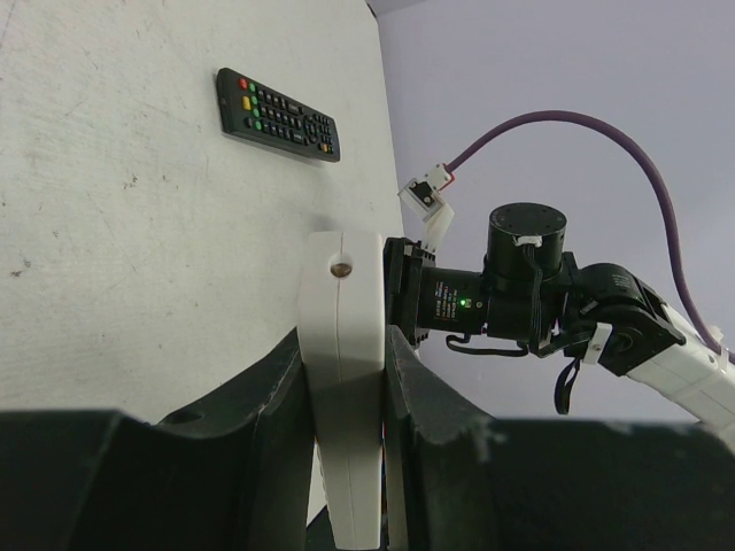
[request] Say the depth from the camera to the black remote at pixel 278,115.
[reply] 37.6 cm
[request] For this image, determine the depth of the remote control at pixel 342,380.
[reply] 11.0 cm
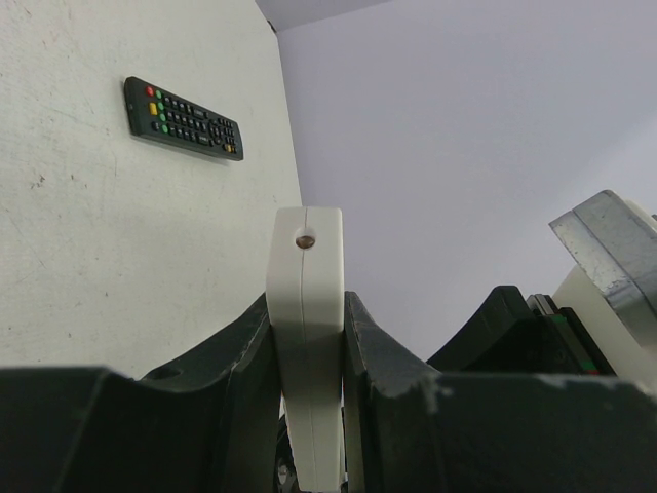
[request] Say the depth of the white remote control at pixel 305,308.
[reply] 10.4 cm
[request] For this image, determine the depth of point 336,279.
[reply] 10.4 cm
